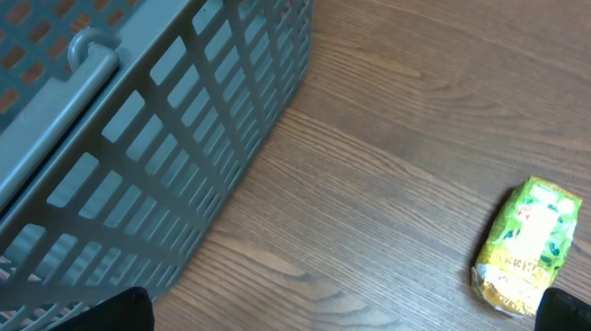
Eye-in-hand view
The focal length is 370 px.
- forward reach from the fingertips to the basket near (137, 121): 101 millimeters
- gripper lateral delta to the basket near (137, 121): left by 97 millimeters
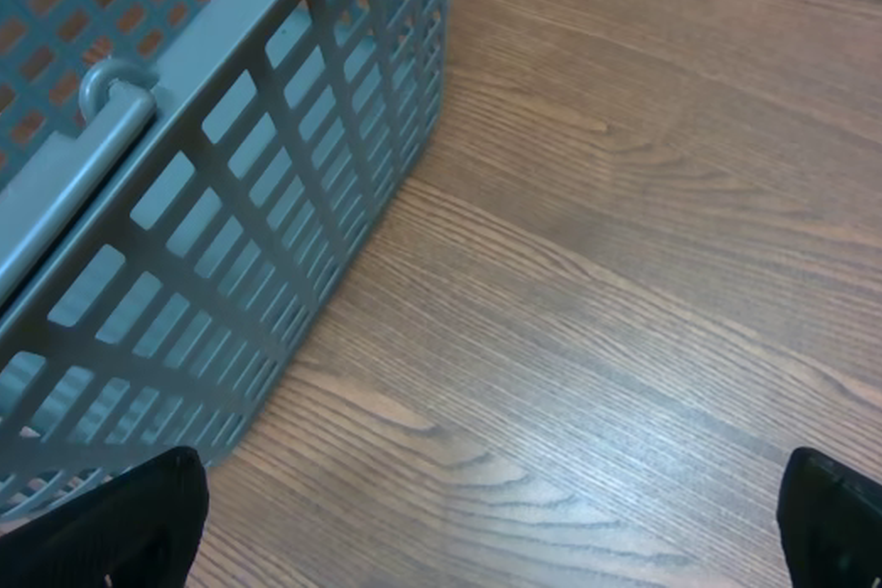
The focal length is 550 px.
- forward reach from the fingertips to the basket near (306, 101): 163 millimeters
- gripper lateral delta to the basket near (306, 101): left by 72 millimeters
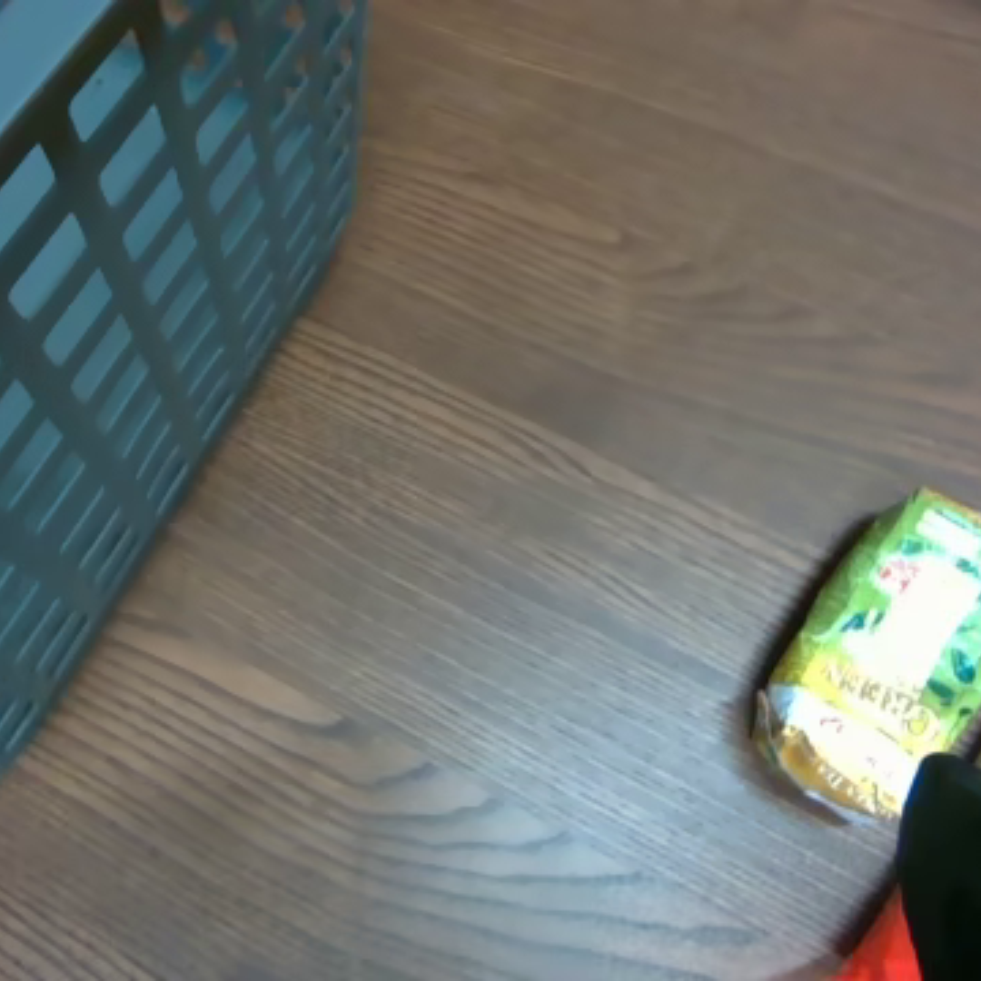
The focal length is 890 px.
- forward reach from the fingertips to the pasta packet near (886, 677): 208 millimeters
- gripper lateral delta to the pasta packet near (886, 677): right by 183 millimeters
